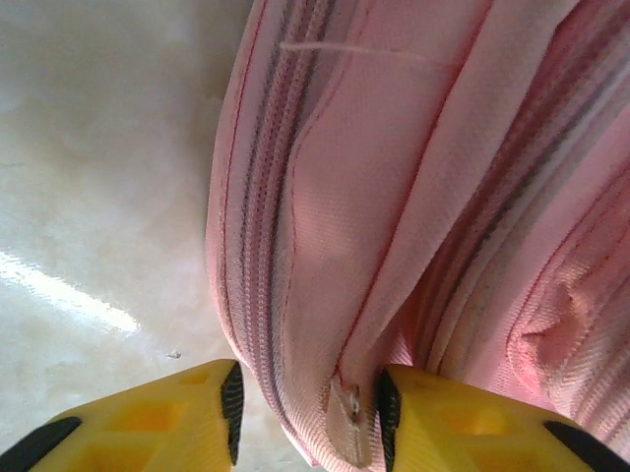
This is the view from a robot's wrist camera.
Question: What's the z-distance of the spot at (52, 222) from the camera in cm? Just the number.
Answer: 11.0

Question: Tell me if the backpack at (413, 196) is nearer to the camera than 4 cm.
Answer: Nope.

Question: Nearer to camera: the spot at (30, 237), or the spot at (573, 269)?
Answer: spot at (573, 269)

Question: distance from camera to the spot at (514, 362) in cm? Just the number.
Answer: 9.0

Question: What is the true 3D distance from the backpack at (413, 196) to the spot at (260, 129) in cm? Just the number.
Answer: 4.1

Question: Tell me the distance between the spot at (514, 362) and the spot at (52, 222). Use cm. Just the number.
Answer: 12.9

